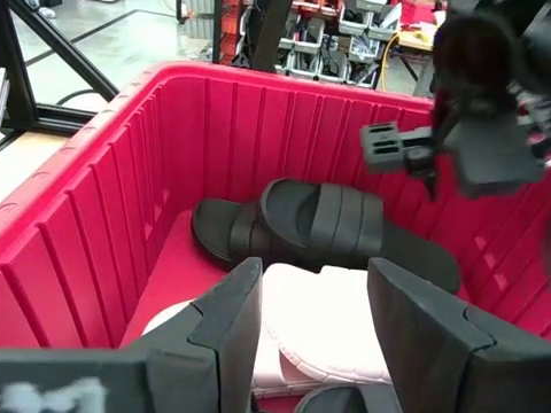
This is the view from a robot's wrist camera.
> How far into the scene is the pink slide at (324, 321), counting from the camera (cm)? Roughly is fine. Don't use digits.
thirty-one centimetres
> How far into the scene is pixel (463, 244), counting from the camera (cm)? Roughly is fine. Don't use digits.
forty-nine centimetres
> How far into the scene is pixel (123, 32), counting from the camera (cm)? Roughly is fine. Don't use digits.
three hundred seventy-five centimetres
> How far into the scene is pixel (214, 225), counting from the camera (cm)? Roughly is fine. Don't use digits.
forty-seven centimetres
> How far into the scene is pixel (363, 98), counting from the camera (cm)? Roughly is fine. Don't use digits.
forty centimetres
